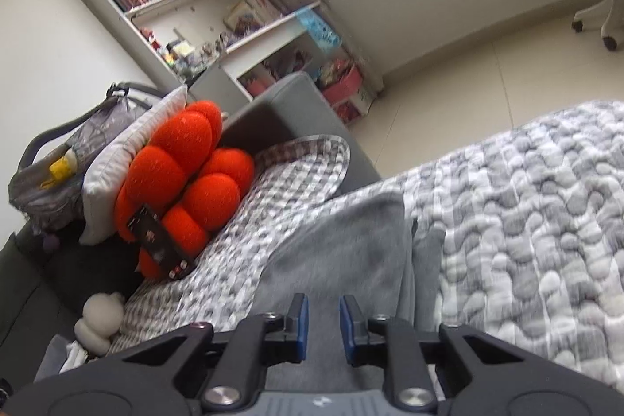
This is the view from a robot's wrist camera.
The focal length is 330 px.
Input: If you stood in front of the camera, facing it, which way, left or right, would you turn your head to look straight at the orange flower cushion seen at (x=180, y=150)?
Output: Right
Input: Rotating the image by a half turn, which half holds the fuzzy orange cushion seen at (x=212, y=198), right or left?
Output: Right
